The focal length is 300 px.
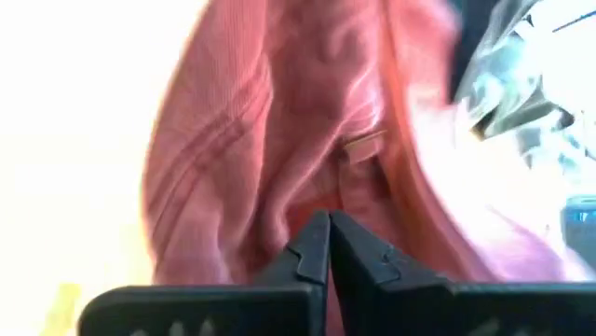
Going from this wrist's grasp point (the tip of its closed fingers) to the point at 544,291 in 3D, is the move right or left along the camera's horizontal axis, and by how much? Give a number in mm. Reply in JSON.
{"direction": "right", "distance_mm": 18}

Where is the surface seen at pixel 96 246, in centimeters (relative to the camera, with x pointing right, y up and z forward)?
(-12.1, -4.5, 17.4)

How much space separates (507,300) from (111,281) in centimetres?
20.1

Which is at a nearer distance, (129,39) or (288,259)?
(288,259)

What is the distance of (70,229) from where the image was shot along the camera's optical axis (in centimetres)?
16.9

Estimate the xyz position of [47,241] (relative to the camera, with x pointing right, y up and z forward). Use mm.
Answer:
(-141, -39, 163)

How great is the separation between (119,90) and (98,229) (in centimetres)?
8.8

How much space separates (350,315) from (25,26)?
23.2cm

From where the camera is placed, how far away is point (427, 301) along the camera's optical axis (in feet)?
0.135

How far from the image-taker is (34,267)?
0.159m

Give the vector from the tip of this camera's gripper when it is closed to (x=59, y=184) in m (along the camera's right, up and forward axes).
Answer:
(-0.150, 0.010, 0.060)

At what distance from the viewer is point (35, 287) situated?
15.8 centimetres

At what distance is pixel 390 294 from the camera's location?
54 mm

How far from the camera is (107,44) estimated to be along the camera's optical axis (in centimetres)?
19.4

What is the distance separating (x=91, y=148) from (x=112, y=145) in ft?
0.036

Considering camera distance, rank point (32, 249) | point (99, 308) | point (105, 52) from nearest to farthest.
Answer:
point (99, 308) → point (32, 249) → point (105, 52)

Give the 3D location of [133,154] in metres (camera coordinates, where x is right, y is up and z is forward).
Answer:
(-0.109, 0.010, 0.191)

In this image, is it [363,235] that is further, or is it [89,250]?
[89,250]

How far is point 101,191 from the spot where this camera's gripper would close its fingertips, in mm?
150

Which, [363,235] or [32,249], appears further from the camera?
[32,249]

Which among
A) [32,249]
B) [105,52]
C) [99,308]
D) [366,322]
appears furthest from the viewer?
[105,52]

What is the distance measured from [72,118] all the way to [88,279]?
9.5 centimetres

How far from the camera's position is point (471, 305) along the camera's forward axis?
3.5 centimetres

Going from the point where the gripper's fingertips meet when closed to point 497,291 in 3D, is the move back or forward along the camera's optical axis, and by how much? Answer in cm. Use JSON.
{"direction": "back", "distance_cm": 7.4}

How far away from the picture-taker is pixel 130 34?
0.202m

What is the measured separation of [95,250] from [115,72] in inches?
4.40

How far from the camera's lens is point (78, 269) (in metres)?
0.168
